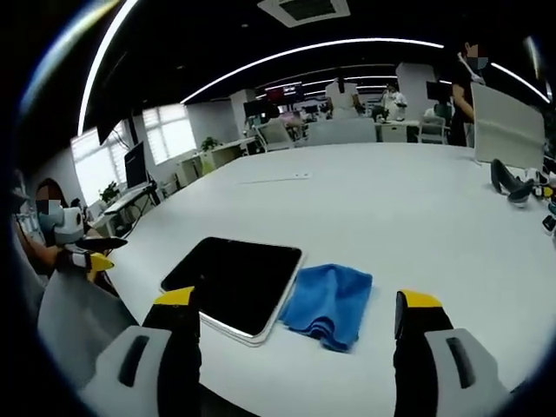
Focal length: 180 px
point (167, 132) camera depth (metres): 3.911
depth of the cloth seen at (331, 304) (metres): 0.163
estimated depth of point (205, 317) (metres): 0.191
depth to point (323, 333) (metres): 0.141
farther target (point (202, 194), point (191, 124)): point (191, 124)
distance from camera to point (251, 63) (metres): 3.333
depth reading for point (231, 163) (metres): 1.204
